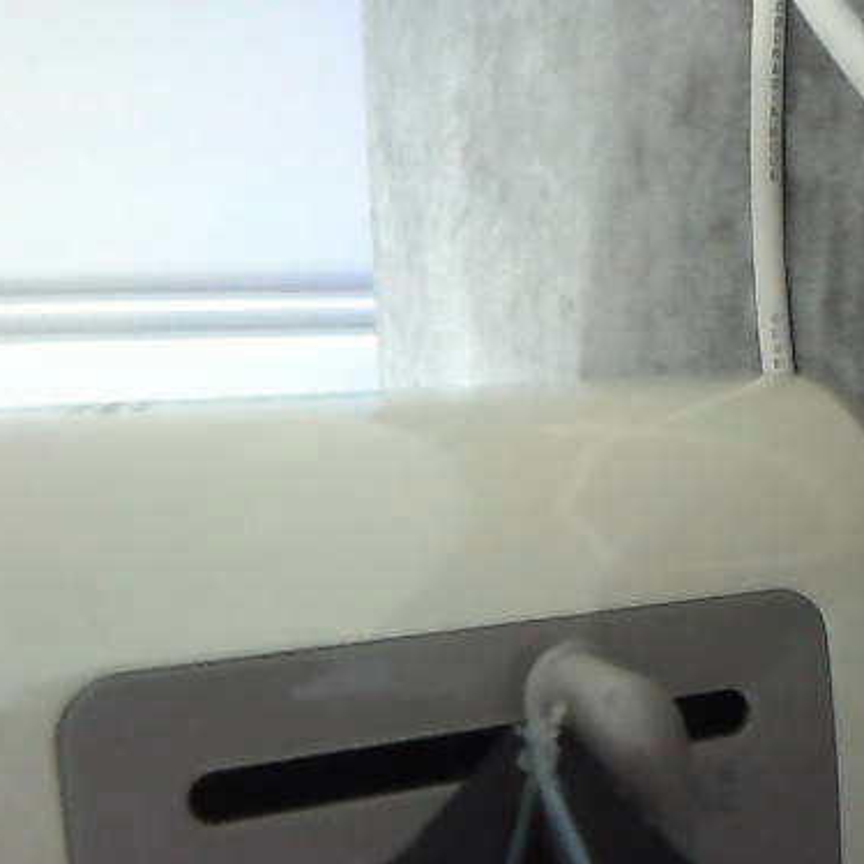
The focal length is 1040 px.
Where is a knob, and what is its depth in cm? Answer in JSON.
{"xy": [600, 694], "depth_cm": 15.2}
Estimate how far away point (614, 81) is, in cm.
37.0
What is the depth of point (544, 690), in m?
0.158
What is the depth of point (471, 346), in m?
0.629
